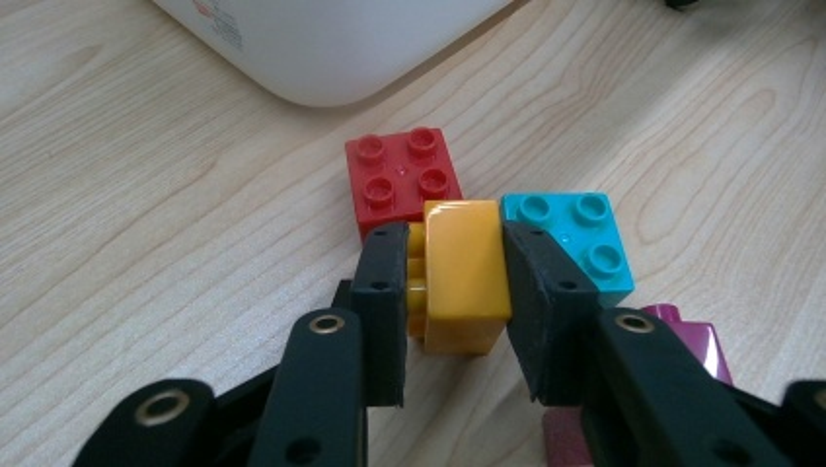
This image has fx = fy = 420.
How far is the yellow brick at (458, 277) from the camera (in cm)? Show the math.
Actual size ≈ 1.6 cm
Endpoints: (427, 277), (505, 277)
Apparent size = 505 - 427 = 78 px
Depth = focal length · actual size / apparent size = 420 · 1.6 / 78 = 8.6 cm
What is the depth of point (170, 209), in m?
0.14
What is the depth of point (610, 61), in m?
0.18
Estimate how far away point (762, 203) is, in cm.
14.7
